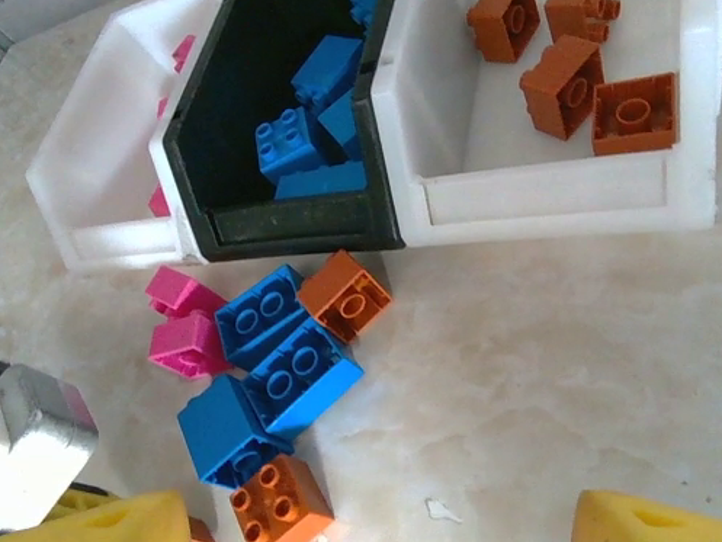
- How much further from the lens than pixel (366, 105) is pixel (156, 337), in mm? Format: JSON
- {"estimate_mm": 63}
- What's the distance to pixel (176, 436) from the camera position, in mm? Format: JSON
- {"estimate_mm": 302}
- Does pixel (188, 67) lie farther from the camera than pixel (340, 503)? Format: JSON
- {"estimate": true}
- Quick check: how far is pixel (188, 67) from pixel (545, 311), in mm? Format: JSON
- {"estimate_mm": 230}
- I'd like the distance from the camera to pixel (214, 395). (Unit: mm) Format: JSON
- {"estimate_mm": 260}
